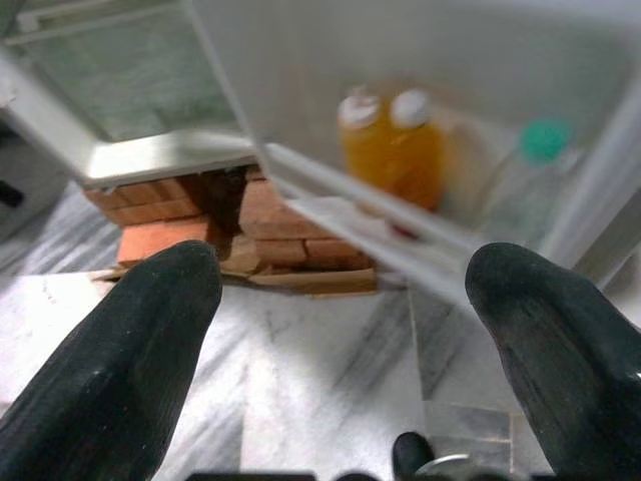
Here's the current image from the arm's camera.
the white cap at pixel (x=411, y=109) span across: 3.8 cm
